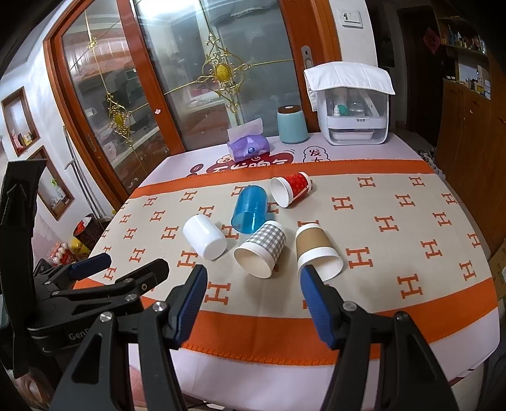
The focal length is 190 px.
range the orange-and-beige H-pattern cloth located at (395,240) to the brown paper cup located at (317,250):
0.192 meters
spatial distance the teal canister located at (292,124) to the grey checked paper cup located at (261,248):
0.523 meters
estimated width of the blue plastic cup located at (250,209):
0.069 meters
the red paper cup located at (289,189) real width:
0.060 meters
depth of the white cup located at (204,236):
0.363 meters
